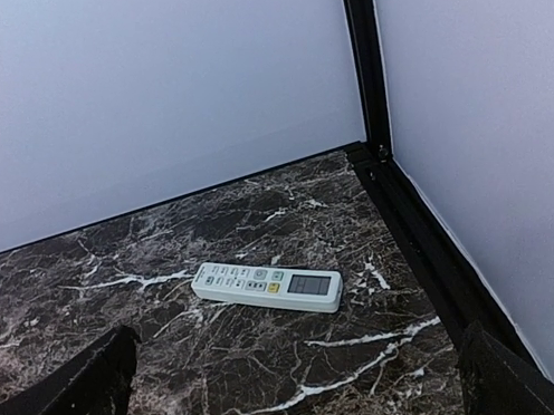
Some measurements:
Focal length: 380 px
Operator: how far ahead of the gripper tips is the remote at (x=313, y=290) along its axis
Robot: 188 mm in the pointing direction.
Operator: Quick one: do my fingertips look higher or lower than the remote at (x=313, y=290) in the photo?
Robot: The fingertips are lower in the photo.
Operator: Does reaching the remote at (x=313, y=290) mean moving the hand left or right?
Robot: Going by the photo, right.
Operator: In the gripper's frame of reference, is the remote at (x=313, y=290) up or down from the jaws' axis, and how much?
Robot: Go 160 mm down.
